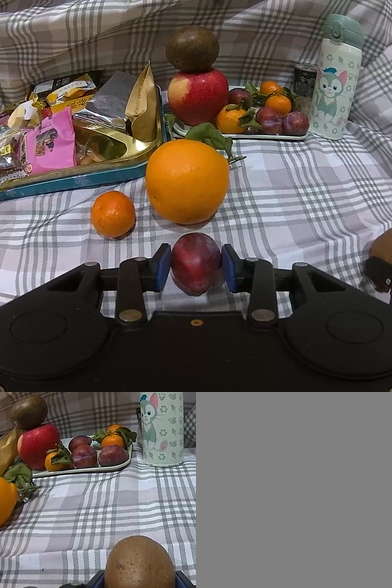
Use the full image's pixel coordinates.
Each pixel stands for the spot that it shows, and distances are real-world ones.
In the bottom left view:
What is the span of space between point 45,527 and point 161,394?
228 millimetres

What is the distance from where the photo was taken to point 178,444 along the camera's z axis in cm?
29.3

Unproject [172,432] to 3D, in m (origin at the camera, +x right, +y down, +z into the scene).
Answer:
(0.101, -0.085, 0.283)

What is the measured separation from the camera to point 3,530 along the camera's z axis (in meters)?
0.253

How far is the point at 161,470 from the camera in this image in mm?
297

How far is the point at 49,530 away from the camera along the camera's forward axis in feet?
0.781

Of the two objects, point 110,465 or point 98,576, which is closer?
point 98,576

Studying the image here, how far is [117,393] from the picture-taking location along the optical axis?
1.205 feet

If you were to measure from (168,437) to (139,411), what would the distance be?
0.099m

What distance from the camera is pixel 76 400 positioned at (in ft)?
1.257

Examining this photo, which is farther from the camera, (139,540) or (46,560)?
(46,560)

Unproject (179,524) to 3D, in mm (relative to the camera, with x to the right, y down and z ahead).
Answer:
(84, 35, 205)

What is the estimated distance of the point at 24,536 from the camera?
237 mm

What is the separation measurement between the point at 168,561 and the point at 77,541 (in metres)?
0.119

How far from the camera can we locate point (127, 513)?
23.5 centimetres

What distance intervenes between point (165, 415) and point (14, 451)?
0.264 metres

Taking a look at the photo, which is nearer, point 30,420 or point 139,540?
point 139,540
